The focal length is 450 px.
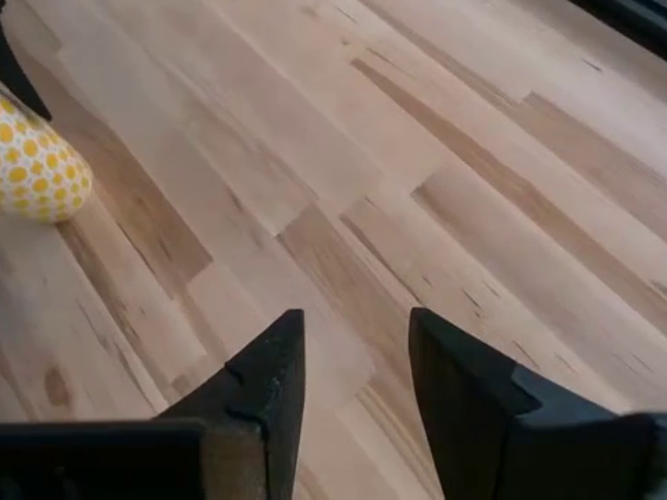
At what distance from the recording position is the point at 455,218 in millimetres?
308

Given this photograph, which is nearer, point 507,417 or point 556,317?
point 507,417

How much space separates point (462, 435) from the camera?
77mm

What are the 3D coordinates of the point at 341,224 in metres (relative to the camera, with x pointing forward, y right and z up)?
(0.321, 0.005, 0.018)

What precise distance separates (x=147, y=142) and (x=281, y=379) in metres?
0.353

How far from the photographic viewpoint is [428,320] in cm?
10.1

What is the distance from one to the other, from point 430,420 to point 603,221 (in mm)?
255

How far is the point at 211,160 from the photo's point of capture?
356 millimetres

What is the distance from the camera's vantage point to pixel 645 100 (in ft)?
0.997

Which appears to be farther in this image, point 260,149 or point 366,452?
point 260,149

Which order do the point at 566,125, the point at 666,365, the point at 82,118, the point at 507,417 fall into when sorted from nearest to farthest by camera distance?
the point at 507,417 → the point at 666,365 → the point at 566,125 → the point at 82,118

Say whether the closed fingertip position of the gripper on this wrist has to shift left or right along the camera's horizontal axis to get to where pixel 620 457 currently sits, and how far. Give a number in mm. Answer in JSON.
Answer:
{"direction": "right", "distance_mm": 20}

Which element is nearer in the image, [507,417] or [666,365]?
[507,417]

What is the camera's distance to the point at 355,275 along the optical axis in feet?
1.018

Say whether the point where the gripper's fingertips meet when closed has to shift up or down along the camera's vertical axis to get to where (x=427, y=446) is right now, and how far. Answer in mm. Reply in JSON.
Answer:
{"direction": "down", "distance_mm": 100}

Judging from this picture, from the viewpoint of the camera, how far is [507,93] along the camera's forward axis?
32.3 centimetres

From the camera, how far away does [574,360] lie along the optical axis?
0.894ft

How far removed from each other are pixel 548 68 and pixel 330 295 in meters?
0.221

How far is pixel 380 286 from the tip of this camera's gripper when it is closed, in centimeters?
19.7

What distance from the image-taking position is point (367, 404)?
0.943ft

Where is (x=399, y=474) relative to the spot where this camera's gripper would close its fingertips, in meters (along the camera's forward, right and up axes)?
(0.164, 0.033, -0.117)

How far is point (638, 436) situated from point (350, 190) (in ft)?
0.958

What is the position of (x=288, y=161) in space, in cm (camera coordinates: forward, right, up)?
(34.2, -3.4, 6.7)

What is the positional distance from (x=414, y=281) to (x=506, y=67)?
170 mm

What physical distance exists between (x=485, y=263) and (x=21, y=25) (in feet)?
1.620

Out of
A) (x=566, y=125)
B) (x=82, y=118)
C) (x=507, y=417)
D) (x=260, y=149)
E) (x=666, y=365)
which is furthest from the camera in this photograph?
(x=82, y=118)

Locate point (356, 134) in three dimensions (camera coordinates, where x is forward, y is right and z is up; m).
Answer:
(0.337, 0.017, 0.086)
